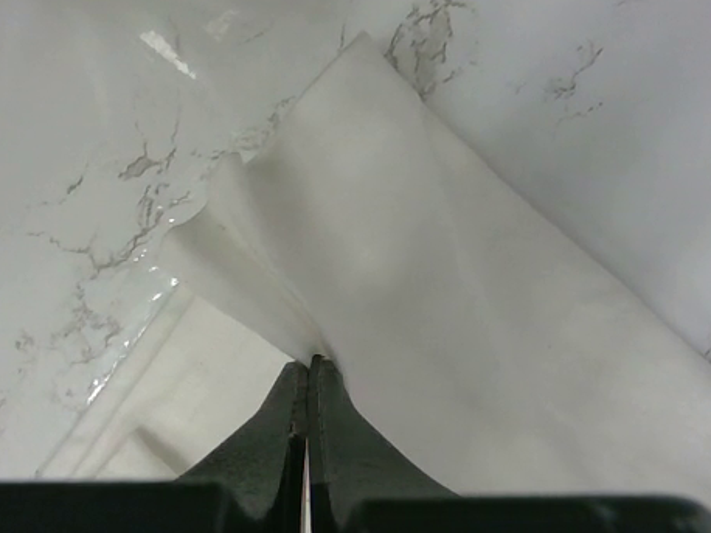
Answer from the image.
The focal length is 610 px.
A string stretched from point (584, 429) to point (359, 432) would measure 12.1 cm.
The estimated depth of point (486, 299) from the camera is 18.8 cm.
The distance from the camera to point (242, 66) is 18.5 cm.
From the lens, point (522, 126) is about 18.6 cm away.
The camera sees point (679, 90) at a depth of 18.5 cm.
